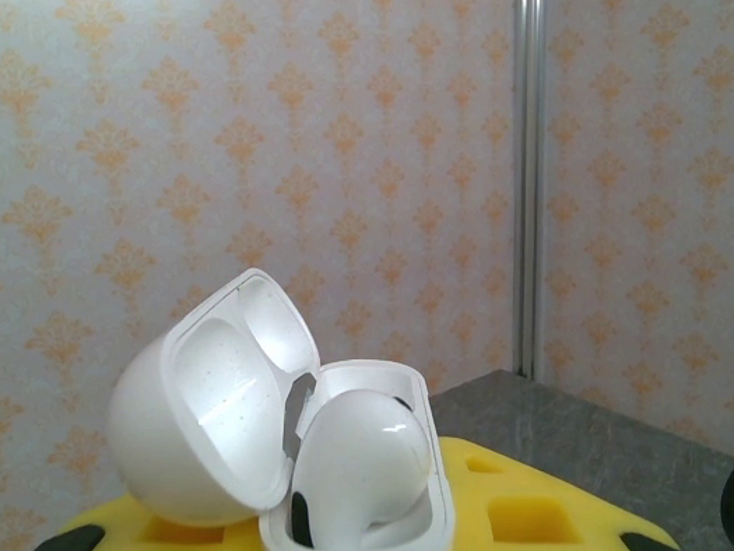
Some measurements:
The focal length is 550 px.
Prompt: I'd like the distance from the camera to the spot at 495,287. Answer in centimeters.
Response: 92.7cm

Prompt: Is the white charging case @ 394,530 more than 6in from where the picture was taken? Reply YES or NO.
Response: NO

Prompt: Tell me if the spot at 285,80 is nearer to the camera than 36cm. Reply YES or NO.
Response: NO

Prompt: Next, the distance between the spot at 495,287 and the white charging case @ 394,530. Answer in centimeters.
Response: 88.8cm

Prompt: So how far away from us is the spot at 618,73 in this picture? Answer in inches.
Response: 30.2in

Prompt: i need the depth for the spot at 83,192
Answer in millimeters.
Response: 535mm

